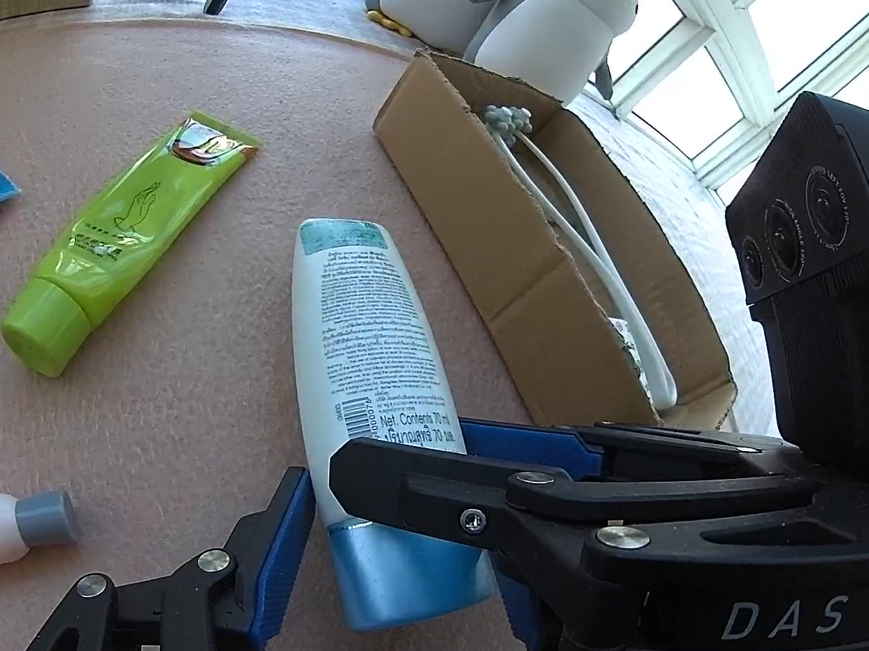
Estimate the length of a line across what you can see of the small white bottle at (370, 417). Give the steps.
Real size: about 4.5 cm
Edge pixels: (303, 433), (452, 400)
Apparent size = sqrt((452 - 303)^2 + (433 - 400)^2) = 153 px
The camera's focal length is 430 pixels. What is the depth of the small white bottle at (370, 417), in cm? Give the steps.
Distance = focal length * real size / apparent size = 430 * 4.5 / 153 = 12.6 cm
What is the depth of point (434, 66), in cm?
18.9
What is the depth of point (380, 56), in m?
0.312
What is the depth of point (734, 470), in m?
0.087
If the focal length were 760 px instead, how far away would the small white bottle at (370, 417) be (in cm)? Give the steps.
Distance = focal length * real size / apparent size = 760 * 4.5 / 153 = 22.4 cm
